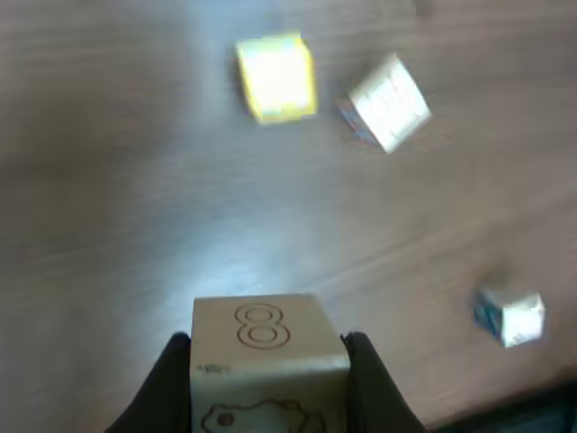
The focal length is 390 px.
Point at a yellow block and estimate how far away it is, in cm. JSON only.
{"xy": [274, 55], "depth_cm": 17.2}
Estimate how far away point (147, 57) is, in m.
0.188
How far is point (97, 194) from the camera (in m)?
0.207
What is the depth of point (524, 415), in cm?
33.9
